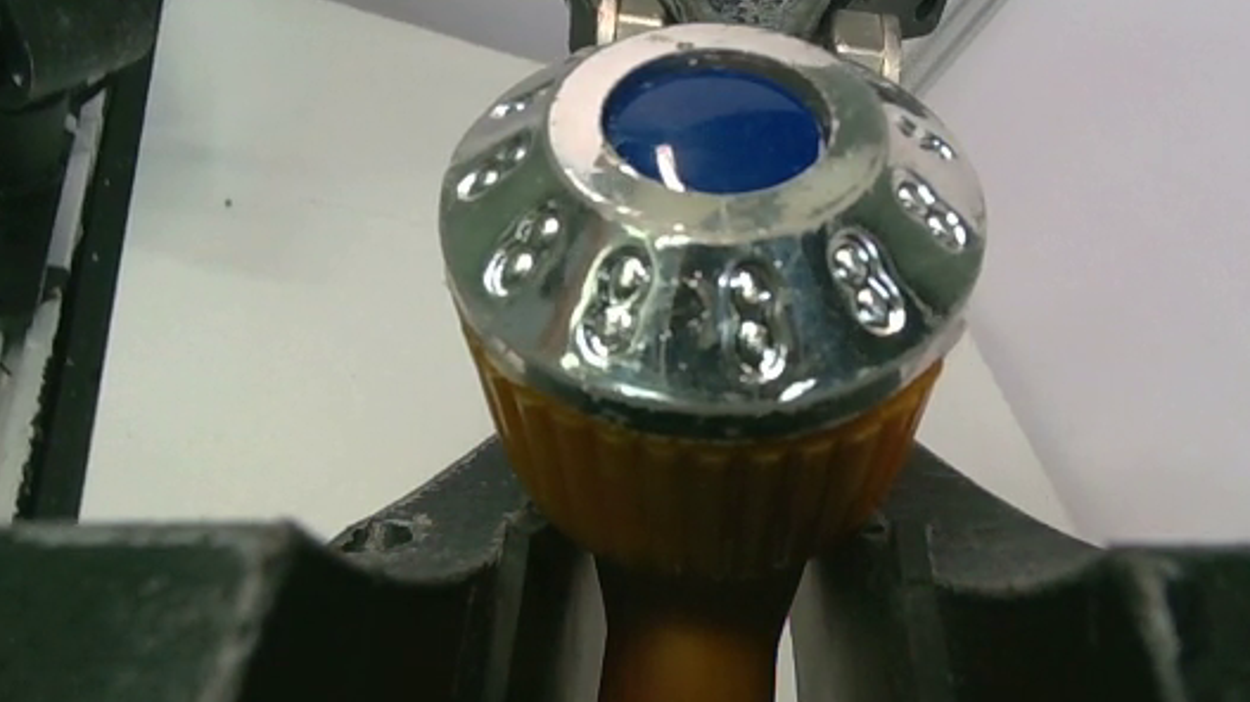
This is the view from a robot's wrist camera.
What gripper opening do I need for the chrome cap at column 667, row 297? 4.5 cm
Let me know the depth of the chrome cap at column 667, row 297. Roughly 6.8 cm from the viewpoint.
